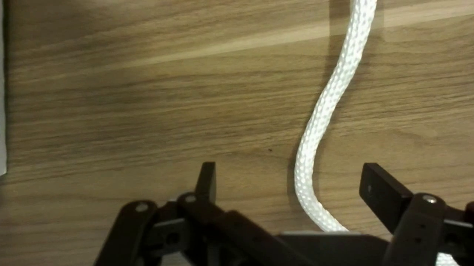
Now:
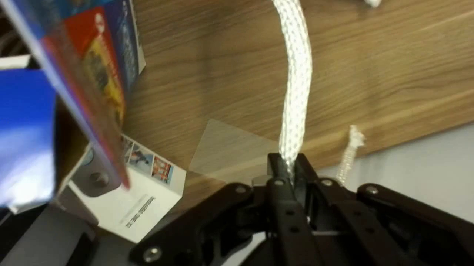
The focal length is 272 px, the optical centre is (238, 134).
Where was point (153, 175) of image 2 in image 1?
out of view
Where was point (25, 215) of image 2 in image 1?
out of view
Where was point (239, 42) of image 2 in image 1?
[162, 186]
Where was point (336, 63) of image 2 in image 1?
hidden
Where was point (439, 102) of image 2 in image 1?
out of view
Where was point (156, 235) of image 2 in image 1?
on the gripper
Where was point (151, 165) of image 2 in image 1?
out of view
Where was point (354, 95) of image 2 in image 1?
out of view
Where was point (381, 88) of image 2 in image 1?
out of view
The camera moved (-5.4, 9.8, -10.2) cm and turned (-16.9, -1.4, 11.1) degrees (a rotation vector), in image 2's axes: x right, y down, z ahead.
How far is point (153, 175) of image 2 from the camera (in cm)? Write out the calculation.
Same point in image 1: out of view, so can't triangulate
Estimated depth ≈ 35.8 cm
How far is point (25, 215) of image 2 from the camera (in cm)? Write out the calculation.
Same point in image 1: out of view, so can't triangulate
Estimated depth ≈ 34.7 cm
